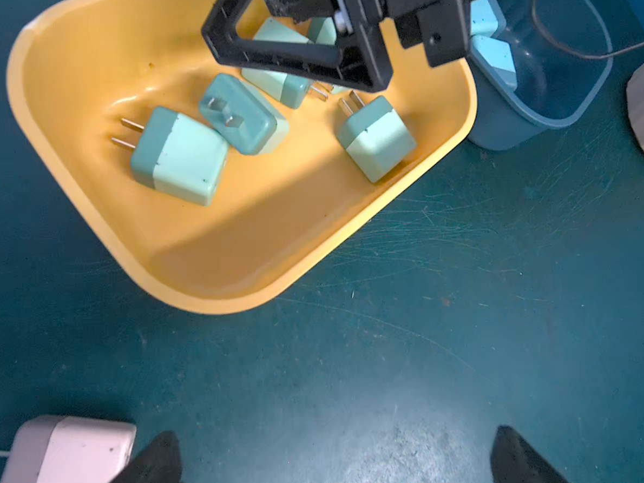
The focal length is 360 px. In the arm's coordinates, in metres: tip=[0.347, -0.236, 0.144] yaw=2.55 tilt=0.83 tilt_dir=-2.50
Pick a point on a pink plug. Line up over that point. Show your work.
Pink plug: at (65, 460)
Where the gripper would land: (261, 378)
Gap right in the picture: about -0.086 m
Gap up in the picture: about -0.025 m
Picture right, in the arm's axes = (cos(yaw), sin(yaw)) = (cos(2.55), sin(2.55)) = (-0.830, 0.558)
Picture up, in the arm's axes = (-sin(yaw), cos(yaw)) = (-0.558, -0.830)
Move = gap right * picture right + gap up * picture up = -0.086 * (-0.830, 0.558) + (-0.025) * (-0.558, -0.830) = (0.085, -0.027) m
Target = tip + move = (0.347, -0.236) + (0.085, -0.027) = (0.432, -0.263) m
Length of the move = sqrt(0.085^2 + (-0.027)^2) = 0.089 m
Lined up already (within 0.02 m)? 0.089 >= 0.02, so no
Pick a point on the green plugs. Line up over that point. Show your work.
Green plugs: at (181, 157)
Where the gripper would land: (261, 378)
Gap right in the picture: about -0.054 m
Gap up in the picture: about 0.109 m
Picture right, in the arm's axes = (cos(yaw), sin(yaw)) = (cos(2.55), sin(2.55)) = (-0.830, 0.558)
Picture up, in the arm's axes = (-sin(yaw), cos(yaw)) = (-0.558, -0.830)
Move = gap right * picture right + gap up * picture up = -0.054 * (-0.830, 0.558) + 0.109 * (-0.558, -0.830) = (-0.016, -0.121) m
Target = tip + move = (0.347, -0.236) + (-0.016, -0.121) = (0.331, -0.357) m
Length of the move = sqrt((-0.016)^2 + (-0.121)^2) = 0.122 m
Lined up already (within 0.02 m)? 0.122 >= 0.02, so no
